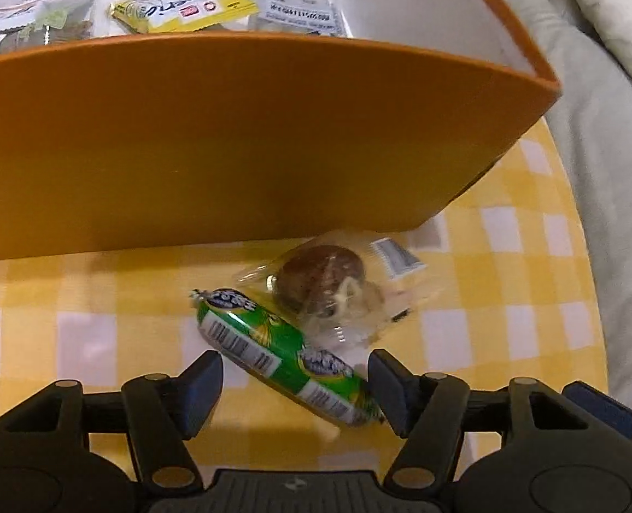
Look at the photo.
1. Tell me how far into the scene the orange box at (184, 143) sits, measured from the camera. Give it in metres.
Looks like 0.110 m.
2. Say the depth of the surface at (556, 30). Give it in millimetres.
It's roughly 469 mm from the lens.
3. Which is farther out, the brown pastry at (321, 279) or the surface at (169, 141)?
The brown pastry at (321, 279), by depth.
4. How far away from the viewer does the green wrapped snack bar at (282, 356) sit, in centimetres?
Looks like 15.1 cm.
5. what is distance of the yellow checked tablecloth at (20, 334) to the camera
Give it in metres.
About 0.143 m from the camera.
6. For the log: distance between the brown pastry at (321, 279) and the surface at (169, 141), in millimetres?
Roughly 75 mm in a straight line.
